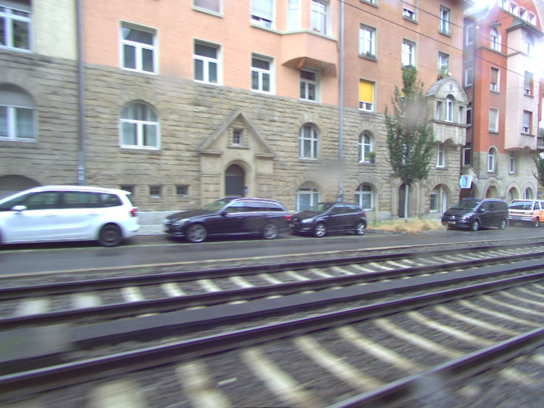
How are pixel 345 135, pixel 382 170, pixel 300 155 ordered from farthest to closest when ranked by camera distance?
pixel 382 170
pixel 345 135
pixel 300 155

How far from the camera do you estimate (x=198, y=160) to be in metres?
15.9

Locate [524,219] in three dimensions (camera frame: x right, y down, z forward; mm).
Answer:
(18245, 1070, 24494)

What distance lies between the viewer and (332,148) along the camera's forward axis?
2028 centimetres

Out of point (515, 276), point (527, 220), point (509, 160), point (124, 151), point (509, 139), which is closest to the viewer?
point (515, 276)

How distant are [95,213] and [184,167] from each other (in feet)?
21.3

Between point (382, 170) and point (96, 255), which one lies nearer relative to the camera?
point (96, 255)

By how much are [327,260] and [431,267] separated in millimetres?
2364

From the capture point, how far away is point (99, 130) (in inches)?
539

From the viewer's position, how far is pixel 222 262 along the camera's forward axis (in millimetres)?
7441

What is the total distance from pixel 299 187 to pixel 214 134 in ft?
20.9

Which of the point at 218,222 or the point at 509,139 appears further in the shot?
the point at 509,139

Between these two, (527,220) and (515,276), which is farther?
(527,220)

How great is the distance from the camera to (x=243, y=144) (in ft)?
56.0

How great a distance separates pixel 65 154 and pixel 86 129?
4.10 ft

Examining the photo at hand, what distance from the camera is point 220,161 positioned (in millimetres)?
16468

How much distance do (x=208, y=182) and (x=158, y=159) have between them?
2519mm

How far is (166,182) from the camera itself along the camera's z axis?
598 inches

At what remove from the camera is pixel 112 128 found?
13937 millimetres

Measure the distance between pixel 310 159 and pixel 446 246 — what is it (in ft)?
32.8

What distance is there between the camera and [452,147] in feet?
88.5

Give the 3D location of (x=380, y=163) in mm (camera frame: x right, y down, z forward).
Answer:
(7292, -2655, 22669)

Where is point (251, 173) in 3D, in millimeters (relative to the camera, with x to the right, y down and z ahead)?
(-1070, -1540, 17407)
